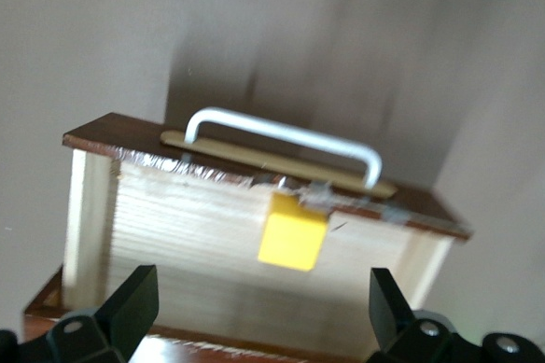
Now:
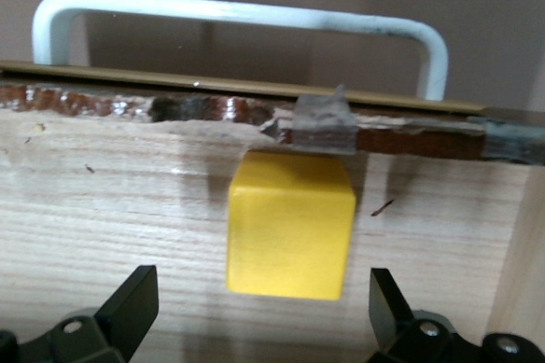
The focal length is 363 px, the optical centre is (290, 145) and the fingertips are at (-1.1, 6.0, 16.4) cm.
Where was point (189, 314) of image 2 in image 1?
[225, 268]
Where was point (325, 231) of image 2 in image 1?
[310, 240]
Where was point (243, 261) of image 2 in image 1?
[268, 247]
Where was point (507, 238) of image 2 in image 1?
[399, 252]
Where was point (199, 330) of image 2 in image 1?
[228, 277]
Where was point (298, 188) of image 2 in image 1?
[300, 219]
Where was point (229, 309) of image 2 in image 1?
[248, 268]
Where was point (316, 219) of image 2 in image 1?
[307, 233]
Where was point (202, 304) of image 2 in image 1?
[233, 263]
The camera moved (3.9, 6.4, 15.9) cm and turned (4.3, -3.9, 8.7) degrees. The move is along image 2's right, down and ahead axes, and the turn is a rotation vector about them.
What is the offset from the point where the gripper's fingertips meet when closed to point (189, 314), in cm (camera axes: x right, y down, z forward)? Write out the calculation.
Same point in image 1: (225, 268)
Lens distortion: small
With the camera's turn undone = (225, 268) rotated by (-4.3, 3.9, -8.7) degrees = (270, 305)
Parallax in x = 270 - 189 = 81 px
Pixels from centre = 270 - 290 = -20 px
Depth = (focal length · move right - pixels from centre · move ahead) / parallax = (363 · 3.9 - (-20) · 15.9) / 81 = (1415.7 - (-318)) / 81 = 1733.7 / 81 = 21.4 cm
Right of the camera ≈ -6.0 cm
Down from the camera ≈ 10.2 cm
From the fingertips = (right, down, depth) - fingertips = (-6.0, 10.2, 21.4) - (-1.1, 6.0, 16.4) = (-4.9, 4.2, 5.0) cm
Between the fingers? no
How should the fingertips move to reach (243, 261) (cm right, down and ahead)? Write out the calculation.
Same point in image 1: (268, 247)
Lens distortion: small
With the camera's turn undone = (268, 247) rotated by (-4.3, 3.9, -8.7) degrees = (311, 277)
Parallax in x = 311 - 243 = 68 px
Pixels from centre = 311 - 290 = 21 px
Depth = (focal length · move right - pixels from centre · move ahead) / parallax = (363 · 3.9 - 21 · 15.9) / 68 = (1415.7 - 333.9) / 68 = 1081.8 / 68 = 15.9 cm
Right of the camera = (x - centre x) · depth / focal length = (243 - 290) · 15.9 / 363 = -2.1 cm
Down from the camera = (y - centre y) · depth / focal length = (261 - 145) · 15.9 / 363 = 5.1 cm
From the fingertips = (right, down, depth) - fingertips = (-2.1, 5.1, 15.9) - (-1.1, 6.0, 16.4) = (-1.0, -0.9, -0.5) cm
Between the fingers? yes
